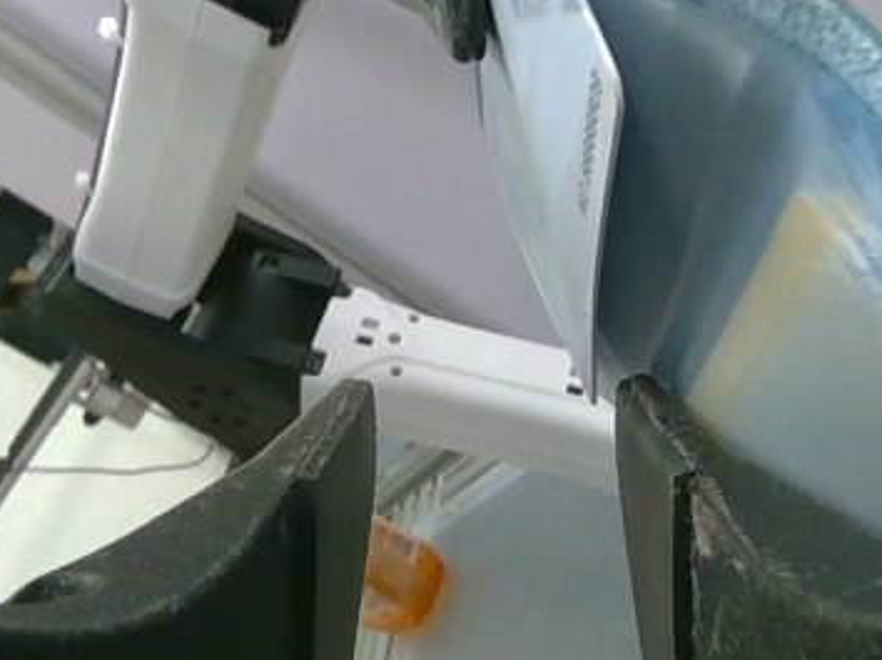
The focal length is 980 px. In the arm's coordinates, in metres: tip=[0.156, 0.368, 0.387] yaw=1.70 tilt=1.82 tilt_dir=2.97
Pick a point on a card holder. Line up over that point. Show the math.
Card holder: pixel (858, 227)
Where the gripper would land: below the image
Gap right in the image ~ 0.060 m
Gap up in the image ~ -0.053 m (measured parallel to the ground, though from here the point appears above the landing spot)
Image right, in the arm's axes = (cos(yaw), sin(yaw)) = (cos(1.70), sin(1.70)) = (-0.129, 0.992)
Image up, in the arm's axes = (-sin(yaw), cos(yaw)) = (-0.992, -0.129)
Move = gap right * image right + gap up * image up = 0.060 * (-0.129, 0.992) + (-0.053) * (-0.992, -0.129) = (0.045, 0.066) m
Goal = tip + move = (0.156, 0.368) + (0.045, 0.066) = (0.201, 0.434) m
Length of the move = sqrt(0.045**2 + 0.066**2) = 0.080 m
Lined up before moving (within 0.02 m)? 0.080 >= 0.02, so no
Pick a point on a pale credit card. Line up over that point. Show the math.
Pale credit card: pixel (534, 53)
Where the gripper would land: below the image
Gap right in the image ~ 0.045 m
Gap up in the image ~ -0.011 m (measured parallel to the ground, though from here the point appears above the landing spot)
Image right, in the arm's axes = (cos(yaw), sin(yaw)) = (cos(1.70), sin(1.70)) = (-0.129, 0.992)
Image up, in the arm's axes = (-sin(yaw), cos(yaw)) = (-0.992, -0.129)
Move = gap right * image right + gap up * image up = 0.045 * (-0.129, 0.992) + (-0.011) * (-0.992, -0.129) = (0.005, 0.046) m
Goal = tip + move = (0.156, 0.368) + (0.005, 0.046) = (0.161, 0.414) m
Length of the move = sqrt(0.005**2 + 0.046**2) = 0.046 m
Lined up before moving (within 0.02 m)? 0.046 >= 0.02, so no
